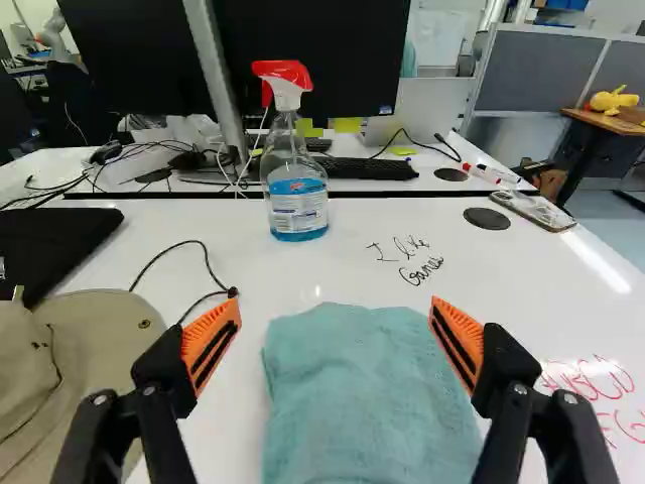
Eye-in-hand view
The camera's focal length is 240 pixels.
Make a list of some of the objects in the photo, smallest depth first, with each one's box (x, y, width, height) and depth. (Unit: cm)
- teal cloth: [263, 302, 219, 182], 20.9 cm
- spray bottle: [252, 60, 77, 181], 37.7 cm
- black monitor: [58, 0, 158, 119], 46.0 cm
- black monitor: [212, 0, 198, 121], 47.2 cm
- smartphone: [490, 191, 87, 42], 51.0 cm
- black computer mouse: [90, 140, 33, 25], 57.1 cm
- black keyboard: [314, 156, 105, 24], 63.5 cm
- red white marker: [463, 162, 38, 23], 65.0 cm
- yellow sticky note: [334, 117, 28, 16], 67.5 cm
- yellow sticky note: [388, 146, 29, 10], 81.7 cm
- black keyboard: [247, 134, 86, 18], 82.2 cm

